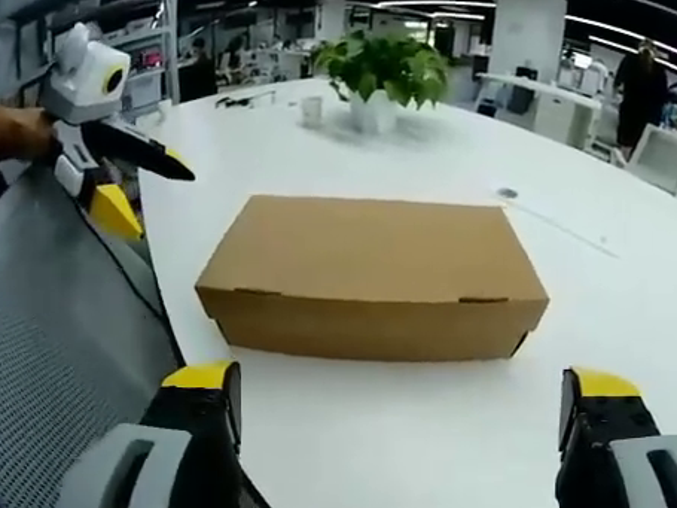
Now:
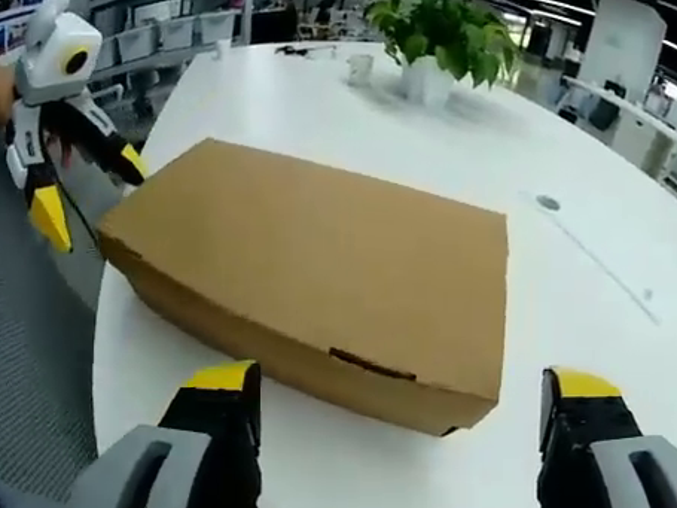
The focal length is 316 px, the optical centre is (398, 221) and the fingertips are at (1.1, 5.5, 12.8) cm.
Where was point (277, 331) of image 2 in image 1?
[398, 302]
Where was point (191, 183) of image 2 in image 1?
[258, 234]
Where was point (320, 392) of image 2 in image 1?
[404, 355]
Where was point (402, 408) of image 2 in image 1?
[489, 335]
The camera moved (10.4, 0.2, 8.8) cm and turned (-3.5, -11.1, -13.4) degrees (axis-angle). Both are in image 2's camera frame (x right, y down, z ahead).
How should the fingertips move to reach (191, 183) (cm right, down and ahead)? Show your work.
Same point in image 1: (258, 234)
Lens distortion: too large to triangulate
Depth by eye ≈ 21.2 cm
Right of the camera ≈ -16.6 cm
Down from the camera ≈ -3.0 cm
From the fingertips = (right, down, depth) − fingertips = (-16.6, -3.0, 21.2) − (1.1, 5.5, 12.8) = (-17.7, -8.5, 8.4) cm
Between the fingers? no
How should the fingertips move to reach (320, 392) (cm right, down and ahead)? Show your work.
Same point in image 1: (404, 355)
Lens distortion: too large to triangulate
Depth by eye ≈ 17.8 cm
Right of the camera ≈ -5.0 cm
Down from the camera ≈ 11.0 cm
From the fingertips = (right, down, depth) − fingertips = (-5.0, 11.0, 17.8) − (1.1, 5.5, 12.8) = (-6.1, 5.5, 5.0) cm
Between the fingers? no
